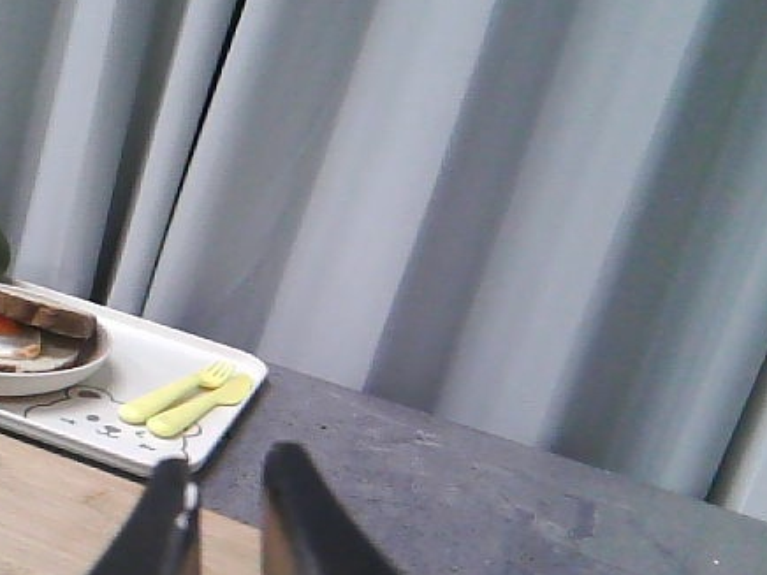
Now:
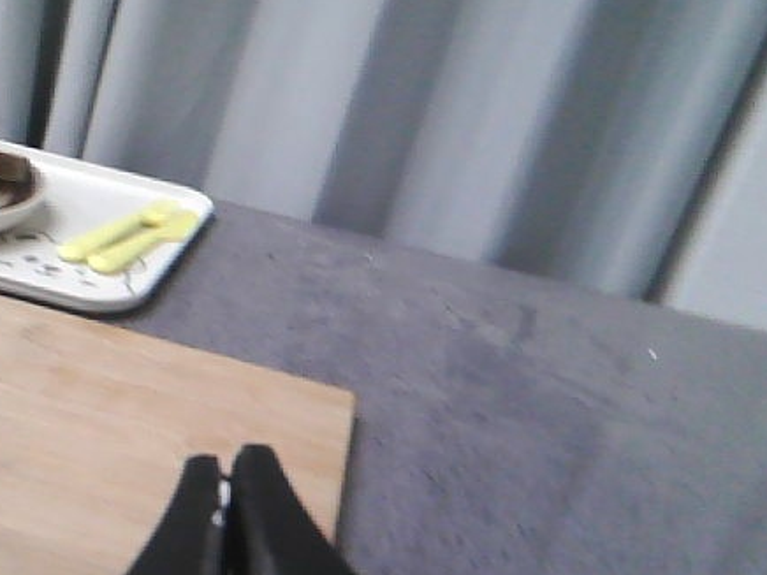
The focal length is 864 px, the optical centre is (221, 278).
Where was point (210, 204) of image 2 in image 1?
[264, 369]
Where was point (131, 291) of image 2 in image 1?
[188, 458]
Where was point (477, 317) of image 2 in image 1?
[533, 508]
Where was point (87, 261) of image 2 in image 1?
[146, 423]
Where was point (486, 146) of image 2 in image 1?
[540, 333]
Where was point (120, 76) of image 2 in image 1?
[187, 242]
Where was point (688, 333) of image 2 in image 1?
[750, 540]
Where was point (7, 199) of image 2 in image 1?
[73, 356]
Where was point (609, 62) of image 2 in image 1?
[664, 261]
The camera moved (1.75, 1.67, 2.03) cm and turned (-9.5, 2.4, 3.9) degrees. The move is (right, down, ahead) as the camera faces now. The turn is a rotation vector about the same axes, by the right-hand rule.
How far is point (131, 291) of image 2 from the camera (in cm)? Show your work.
Same point in image 1: (188, 458)
Lens distortion: small
Corrected for the turn = (188, 458) rotated by (9.5, -2.4, -3.9) degrees = (160, 316)
Disparity in x = 160 - 131 = 29 px
Pixels from centre = 160 - 221 = -61 px
Depth = (focal length · move right - pixels from centre · move ahead) / disparity = (864 · 1.75 - (-61) · 2.03) / 29 = (1512 - (-123.83)) / 29 = 1635.83 / 29 = 56.4 cm
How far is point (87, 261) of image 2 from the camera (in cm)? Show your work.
Same point in image 1: (146, 423)
Lens distortion: small
Corrected for the turn = (146, 423) rotated by (9.5, -2.4, -3.9) degrees = (116, 285)
Disparity in x = 116 - 87 = 29 px
Pixels from centre = 116 - 221 = -105 px
Depth = (focal length · move right - pixels from centre · move ahead) / disparity = (864 · 1.75 - (-105) · 2.03) / 29 = (1512 - (-213.15)) / 29 = 1725.15 / 29 = 59.5 cm
